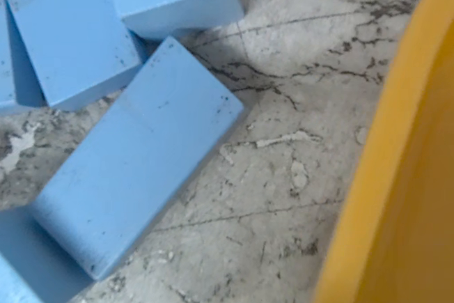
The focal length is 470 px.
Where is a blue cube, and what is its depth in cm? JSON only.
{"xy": [163, 125], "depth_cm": 12.7}
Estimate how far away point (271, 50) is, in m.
0.141
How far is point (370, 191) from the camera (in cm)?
7.1
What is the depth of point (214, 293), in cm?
13.9
